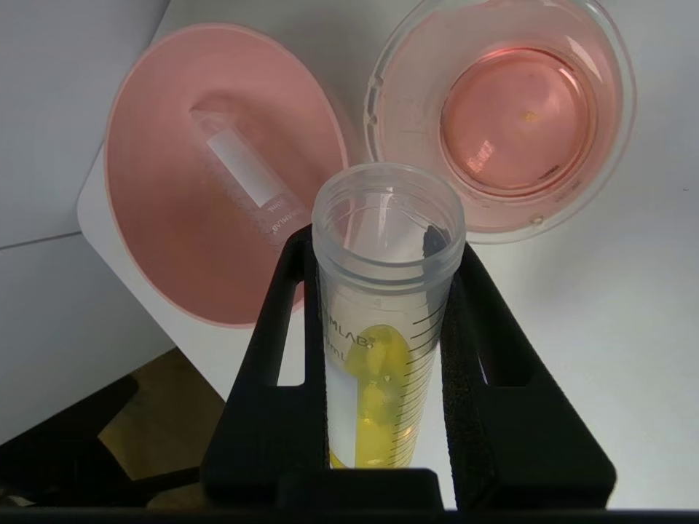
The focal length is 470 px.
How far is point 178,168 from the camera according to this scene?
0.946 ft

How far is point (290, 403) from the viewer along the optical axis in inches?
2.98

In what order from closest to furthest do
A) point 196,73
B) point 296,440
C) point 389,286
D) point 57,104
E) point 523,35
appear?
point 296,440 → point 389,286 → point 523,35 → point 196,73 → point 57,104

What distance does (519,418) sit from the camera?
0.073 metres

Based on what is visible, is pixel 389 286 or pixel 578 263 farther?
pixel 578 263

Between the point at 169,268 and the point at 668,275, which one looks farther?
the point at 169,268

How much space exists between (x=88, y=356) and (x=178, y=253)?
0.443 metres

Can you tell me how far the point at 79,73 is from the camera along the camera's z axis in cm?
29.5

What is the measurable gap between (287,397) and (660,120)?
0.741 ft

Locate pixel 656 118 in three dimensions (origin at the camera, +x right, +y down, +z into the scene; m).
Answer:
(0.141, -0.066, 0.219)

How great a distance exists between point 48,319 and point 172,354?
3.688 ft

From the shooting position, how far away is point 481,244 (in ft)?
0.868

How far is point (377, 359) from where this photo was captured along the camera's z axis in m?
0.114

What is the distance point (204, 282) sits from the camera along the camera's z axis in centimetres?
27.6

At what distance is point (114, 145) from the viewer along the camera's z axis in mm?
257

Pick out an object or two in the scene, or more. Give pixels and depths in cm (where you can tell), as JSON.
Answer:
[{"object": "beaker", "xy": [499, 120]}, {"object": "yellow tube", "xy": [383, 306], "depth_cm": 10.3}, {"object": "bowl", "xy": [164, 240], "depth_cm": 27.9}]

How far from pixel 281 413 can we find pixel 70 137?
1.106 feet

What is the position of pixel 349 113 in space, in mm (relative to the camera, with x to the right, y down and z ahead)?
(0, -87, 274)
